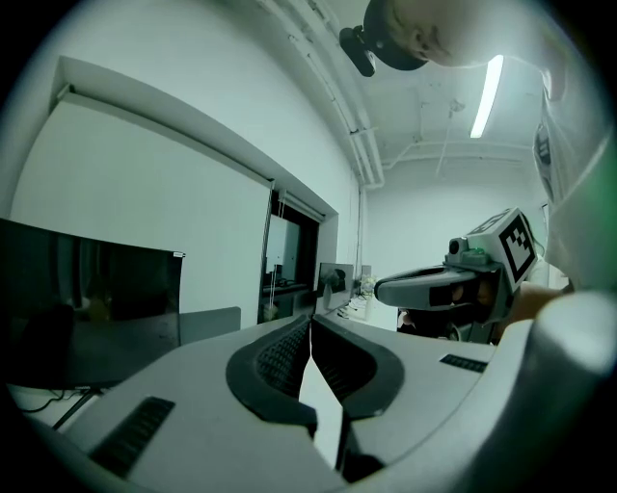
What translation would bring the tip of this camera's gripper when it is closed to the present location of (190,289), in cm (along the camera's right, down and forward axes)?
(-57.8, 15.6, 45.6)

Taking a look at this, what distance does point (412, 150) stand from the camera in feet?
8.343

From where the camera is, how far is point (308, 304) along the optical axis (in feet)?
3.305

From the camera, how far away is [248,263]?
2.861 feet

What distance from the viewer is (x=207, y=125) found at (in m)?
0.492

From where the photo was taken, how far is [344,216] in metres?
2.015

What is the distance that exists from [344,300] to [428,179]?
127.14 inches

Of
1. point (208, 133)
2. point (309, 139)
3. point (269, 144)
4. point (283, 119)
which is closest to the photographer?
point (208, 133)

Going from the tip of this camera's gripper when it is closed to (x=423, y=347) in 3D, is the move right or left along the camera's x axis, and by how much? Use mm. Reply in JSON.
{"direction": "right", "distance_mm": 44}

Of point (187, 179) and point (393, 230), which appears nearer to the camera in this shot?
point (187, 179)

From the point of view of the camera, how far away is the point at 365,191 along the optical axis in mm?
3043

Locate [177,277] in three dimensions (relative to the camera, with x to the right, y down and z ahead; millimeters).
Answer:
(-339, 83, 294)

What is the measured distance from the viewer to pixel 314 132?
1314 mm

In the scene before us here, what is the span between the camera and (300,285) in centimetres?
161.5

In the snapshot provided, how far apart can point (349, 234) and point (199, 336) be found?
229.7 cm

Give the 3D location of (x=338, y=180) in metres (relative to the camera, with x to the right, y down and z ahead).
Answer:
(0.393, -0.889, 1.866)

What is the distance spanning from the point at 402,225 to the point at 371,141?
5.846 ft

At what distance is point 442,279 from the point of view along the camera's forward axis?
103mm

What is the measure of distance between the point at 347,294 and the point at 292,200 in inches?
40.72

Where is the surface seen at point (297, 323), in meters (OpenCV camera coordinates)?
(-0.009, 0.055, 0.095)

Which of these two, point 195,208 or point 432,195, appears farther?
point 432,195

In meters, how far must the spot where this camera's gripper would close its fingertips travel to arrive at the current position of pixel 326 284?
0.902

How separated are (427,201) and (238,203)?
11.170 ft

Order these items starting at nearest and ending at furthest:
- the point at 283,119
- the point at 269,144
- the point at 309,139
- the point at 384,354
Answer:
the point at 384,354 < the point at 269,144 < the point at 283,119 < the point at 309,139

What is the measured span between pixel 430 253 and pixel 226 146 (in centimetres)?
338.8

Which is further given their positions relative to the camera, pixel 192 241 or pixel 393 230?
pixel 393 230

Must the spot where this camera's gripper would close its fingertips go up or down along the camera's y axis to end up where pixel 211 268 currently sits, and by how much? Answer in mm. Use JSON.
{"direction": "down", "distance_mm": 63}
